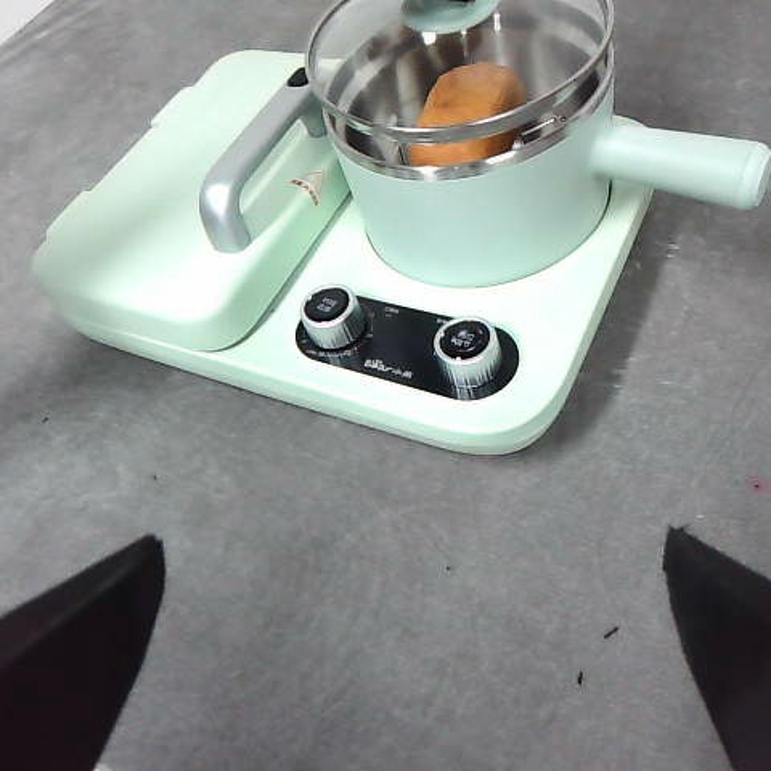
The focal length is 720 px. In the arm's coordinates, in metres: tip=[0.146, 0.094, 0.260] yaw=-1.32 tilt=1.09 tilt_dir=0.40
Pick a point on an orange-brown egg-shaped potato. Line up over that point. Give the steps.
Orange-brown egg-shaped potato: pixel (466, 114)
Going straight down, the gripper lands: below the image
Gap right in the image ≈ 0.003 m
Gap up in the image ≈ 0.289 m
Image right, in the arm's axes = (cos(yaw), sin(yaw)) = (cos(-1.32), sin(-1.32)) = (0.248, -0.969)
Image up, in the arm's axes = (-sin(yaw), cos(yaw)) = (0.969, 0.248)
Move = gap right × image right + gap up × image up = 0.003 × (0.248, -0.969) + 0.289 × (0.969, 0.248) = (0.281, 0.069) m
Target = tip + move = (0.146, 0.094) + (0.281, 0.069) = (0.427, 0.163) m
Distance to move = √(0.281² + 0.069²) = 0.289 m
Lined up already (within 0.02 m)? 0.289 ≥ 0.02, so no
